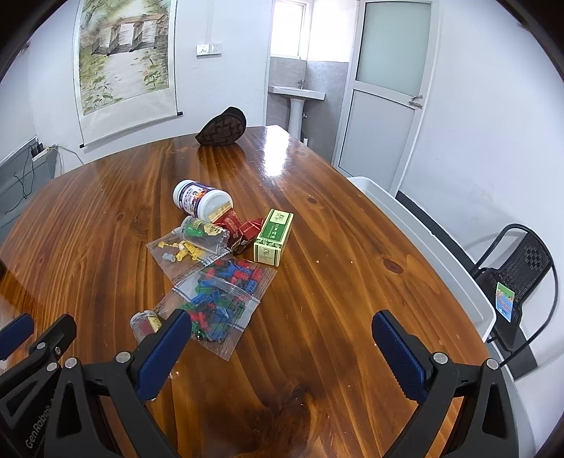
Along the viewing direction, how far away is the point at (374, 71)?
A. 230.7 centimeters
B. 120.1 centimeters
B
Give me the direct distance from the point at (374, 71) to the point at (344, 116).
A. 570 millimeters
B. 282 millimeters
A
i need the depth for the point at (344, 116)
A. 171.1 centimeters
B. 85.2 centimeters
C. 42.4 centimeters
A
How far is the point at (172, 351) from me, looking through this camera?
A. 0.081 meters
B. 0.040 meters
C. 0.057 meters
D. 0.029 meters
A
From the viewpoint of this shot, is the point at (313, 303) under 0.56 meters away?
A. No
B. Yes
B
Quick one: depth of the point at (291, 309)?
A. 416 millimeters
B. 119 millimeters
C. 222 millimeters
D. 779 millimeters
C
